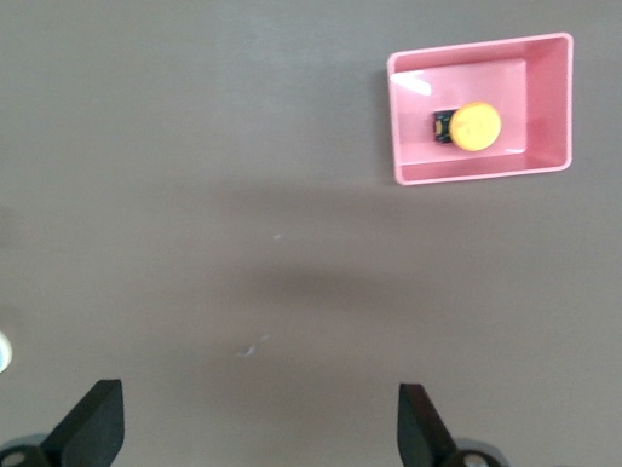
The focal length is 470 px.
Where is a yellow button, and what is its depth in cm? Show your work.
Position in the image: (474, 126)
Edges: (450, 126), (500, 126)
Size in the image = 500 − 450 = 50 px
True size ≈ 3.9 cm
Distance = focal length × true size / size in the image = 470 × 3.9 / 50 = 36.7 cm
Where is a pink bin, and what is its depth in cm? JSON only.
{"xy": [523, 74], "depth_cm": 44.0}
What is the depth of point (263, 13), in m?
0.445
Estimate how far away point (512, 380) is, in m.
0.509
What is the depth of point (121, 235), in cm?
50.2
